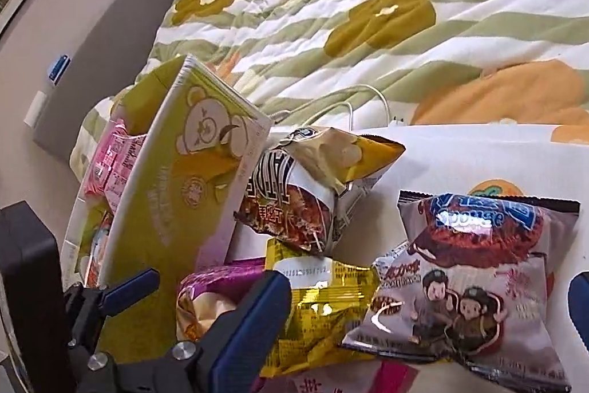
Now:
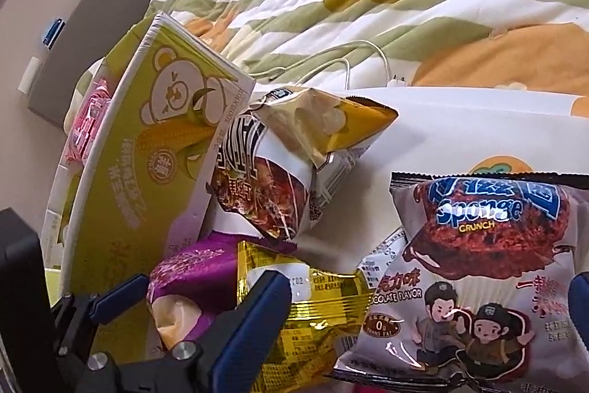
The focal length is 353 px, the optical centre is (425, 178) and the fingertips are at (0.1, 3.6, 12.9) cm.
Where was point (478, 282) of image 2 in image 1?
[465, 270]
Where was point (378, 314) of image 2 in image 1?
[384, 297]
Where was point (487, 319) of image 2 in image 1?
[471, 299]
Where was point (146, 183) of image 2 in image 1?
[180, 207]
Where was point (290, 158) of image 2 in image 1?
[316, 186]
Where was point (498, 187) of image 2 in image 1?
[485, 202]
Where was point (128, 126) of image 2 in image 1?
[165, 155]
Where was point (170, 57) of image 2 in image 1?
[200, 95]
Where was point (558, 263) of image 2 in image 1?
[530, 263]
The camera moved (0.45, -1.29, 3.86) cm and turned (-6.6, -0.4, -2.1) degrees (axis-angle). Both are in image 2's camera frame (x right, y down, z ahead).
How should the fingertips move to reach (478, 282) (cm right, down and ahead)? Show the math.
In image 1: (465, 270)
Lens distortion: small
Without the rotation = (465, 270) rotated by (6.6, 0.4, 2.1) degrees = (464, 229)
Parallax in y = 229 - 282 = -53 px
Pixels from centre = 229 - 178 = 51 px
Depth = (focal length * move down - pixels from centre * move ahead) / parallax = (353 * (-1.29) - 51 * 3.86) / (-53) = (-455.37 - 196.86) / (-53) = -652.23 / (-53) = 12.3 cm
Right of the camera: about 1.9 cm
Down from the camera: about 3.8 cm
From the fingertips = (right, down, depth) - fingertips = (1.9, 3.8, 12.3) - (0.1, 3.6, 12.9) = (1.8, 0.2, -0.6) cm
Would closing now pinch that exact spot? yes
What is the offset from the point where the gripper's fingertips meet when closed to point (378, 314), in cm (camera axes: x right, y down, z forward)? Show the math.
In image 1: (384, 297)
Lens distortion: small
Without the rotation = (384, 297) rotated by (6.6, 0.4, 2.1) degrees = (384, 252)
Parallax in y = 252 - 314 = -62 px
Pixels from centre = 252 - 178 = 74 px
Depth = (focal length * move down - pixels from centre * move ahead) / parallax = (353 * (-1.29) - 74 * 3.86) / (-62) = (-455.37 - 285.64) / (-62) = -741.01 / (-62) = 12.0 cm
Right of the camera: about -1.7 cm
Down from the camera: about 4.9 cm
From the fingertips = (right, down, depth) - fingertips = (-1.7, 4.9, 12.0) - (0.1, 3.6, 12.9) = (-1.8, 1.3, -0.9) cm
Would closing now pinch that exact spot? maybe
